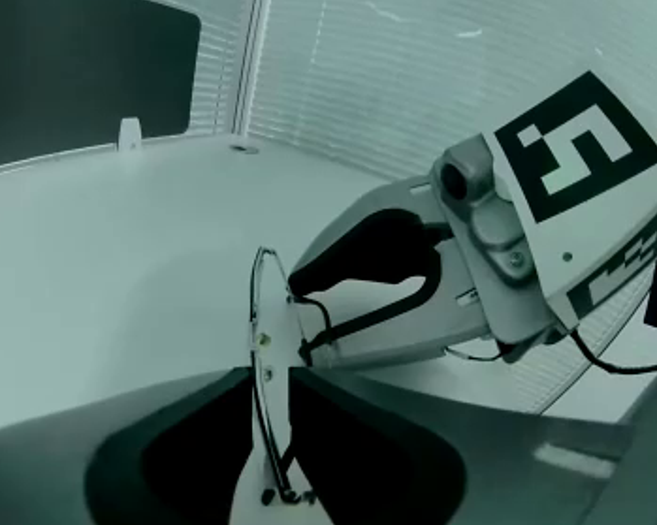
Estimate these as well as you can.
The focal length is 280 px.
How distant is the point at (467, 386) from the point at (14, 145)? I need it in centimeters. 54.8 centimeters
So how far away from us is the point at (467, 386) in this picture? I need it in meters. 0.203 meters
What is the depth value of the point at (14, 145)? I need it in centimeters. 20.5 centimeters
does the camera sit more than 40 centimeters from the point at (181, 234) no
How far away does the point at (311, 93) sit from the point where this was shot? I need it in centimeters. 61.4 centimeters
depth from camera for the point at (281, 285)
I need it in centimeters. 23.7 centimeters
